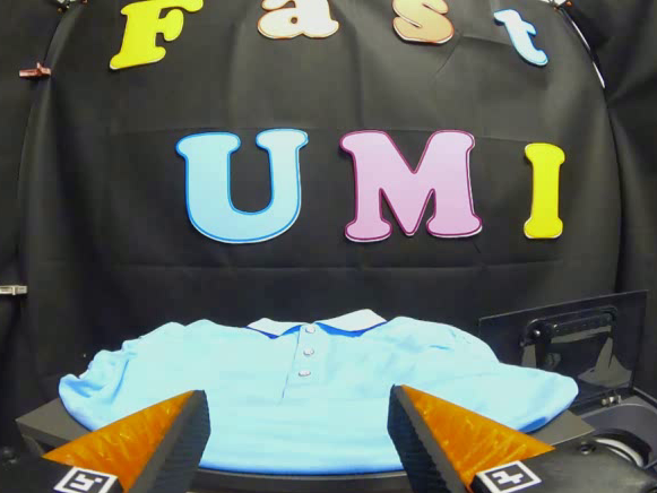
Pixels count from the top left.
### What's the depth to the point at (124, 296)? Report lengths in cm. Just the number.
90.0

### Along the viewing direction, how far away is the point at (587, 338)? Report lengths in cm. Just the number.
51.1

### Report the depth value at the point at (536, 24). Report lengths in cm. Just the number.
96.8

### depth from camera for the point at (175, 310)
Report lengths in cm. Just the number.
91.3

### Distance of the point at (444, 67) from the lens? Report lengths in cm. Just the number.
94.1

### I need to know if the point at (247, 100) is closer than 70cm to the camera. Return a boolean.
False

